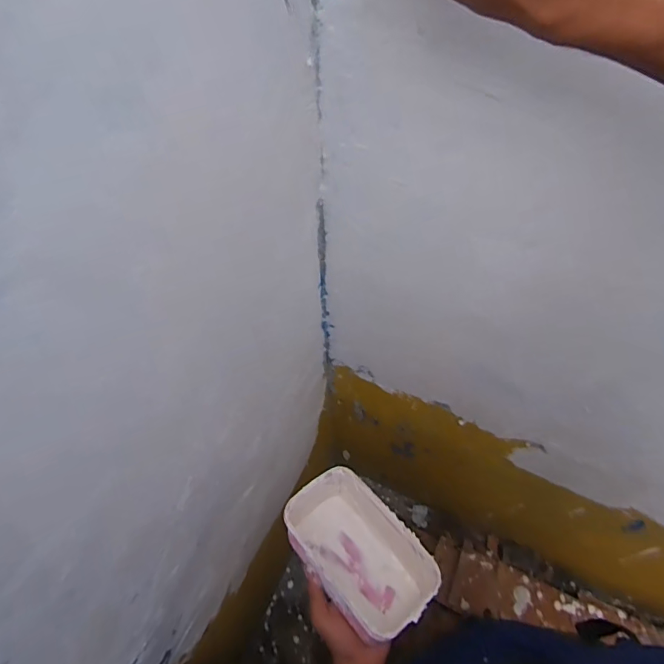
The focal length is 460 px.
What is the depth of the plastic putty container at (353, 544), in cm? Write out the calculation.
Edge pixels: (305, 485), (417, 621)
Physical size ~ 22.2 cm
Size in pixels = sqrt((417 - 305)**2 + (621 - 485)**2) = 176 px
Distance from the camera = focal length * physical size / size in pixels = 460 * 22.2 / 176 = 58.0 cm
